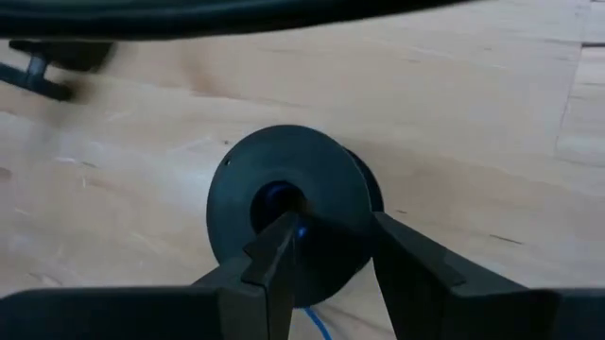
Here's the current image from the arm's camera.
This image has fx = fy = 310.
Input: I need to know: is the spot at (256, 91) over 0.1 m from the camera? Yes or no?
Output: yes
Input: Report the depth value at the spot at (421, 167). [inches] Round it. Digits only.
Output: 5
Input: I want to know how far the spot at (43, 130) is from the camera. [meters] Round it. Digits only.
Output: 0.23
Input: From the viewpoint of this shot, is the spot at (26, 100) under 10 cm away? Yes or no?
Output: no
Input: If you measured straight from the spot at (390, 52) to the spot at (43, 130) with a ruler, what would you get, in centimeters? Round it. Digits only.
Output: 25
